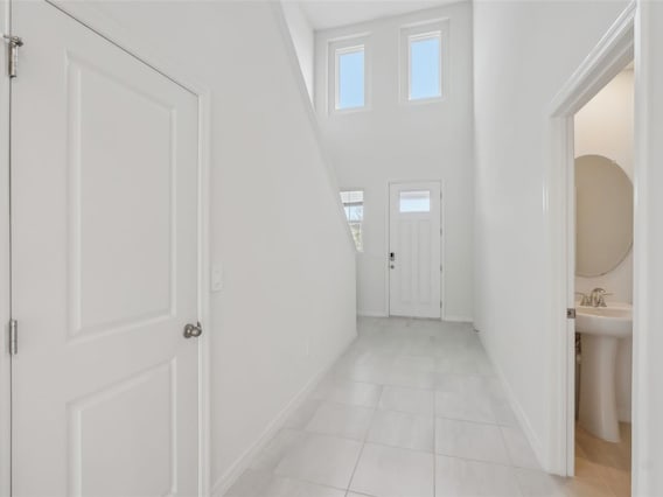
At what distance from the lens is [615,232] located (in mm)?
2353

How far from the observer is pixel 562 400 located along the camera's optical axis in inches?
68.2

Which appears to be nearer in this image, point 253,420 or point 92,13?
point 92,13

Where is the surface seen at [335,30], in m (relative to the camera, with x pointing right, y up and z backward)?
(0.08, 3.95, -5.97)

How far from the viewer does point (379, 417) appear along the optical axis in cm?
234

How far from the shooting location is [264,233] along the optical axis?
205 cm

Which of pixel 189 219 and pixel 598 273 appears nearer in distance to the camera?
pixel 189 219

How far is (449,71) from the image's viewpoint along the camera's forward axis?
5347 mm

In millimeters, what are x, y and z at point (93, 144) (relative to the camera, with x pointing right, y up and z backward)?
(-727, 320, -1019)

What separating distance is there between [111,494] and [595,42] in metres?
2.42

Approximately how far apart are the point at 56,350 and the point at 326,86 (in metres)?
6.16

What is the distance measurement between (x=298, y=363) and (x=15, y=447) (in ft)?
5.99

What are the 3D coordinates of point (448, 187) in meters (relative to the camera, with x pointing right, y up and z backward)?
(1.88, 0.98, -5.25)

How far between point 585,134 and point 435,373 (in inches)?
92.1

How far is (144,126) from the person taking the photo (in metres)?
1.19

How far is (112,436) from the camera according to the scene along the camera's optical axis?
110cm

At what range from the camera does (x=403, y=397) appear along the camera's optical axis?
8.62 feet

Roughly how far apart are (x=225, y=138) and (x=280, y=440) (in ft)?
5.99

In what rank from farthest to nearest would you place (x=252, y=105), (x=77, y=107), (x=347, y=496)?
(x=252, y=105) → (x=347, y=496) → (x=77, y=107)

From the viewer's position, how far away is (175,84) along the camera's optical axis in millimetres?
1347

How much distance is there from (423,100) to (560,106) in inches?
167

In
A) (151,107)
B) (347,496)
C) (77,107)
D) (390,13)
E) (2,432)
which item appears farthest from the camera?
(390,13)

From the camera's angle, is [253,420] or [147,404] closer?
[147,404]
